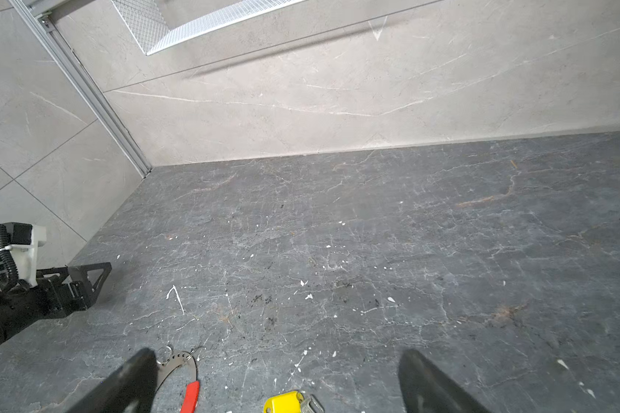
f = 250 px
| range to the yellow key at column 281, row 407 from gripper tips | 0.247 m |
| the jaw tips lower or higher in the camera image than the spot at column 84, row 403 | higher |
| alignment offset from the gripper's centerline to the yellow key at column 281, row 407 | right: 0.005 m, down: 0.225 m |
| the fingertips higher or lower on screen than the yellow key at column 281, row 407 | higher |
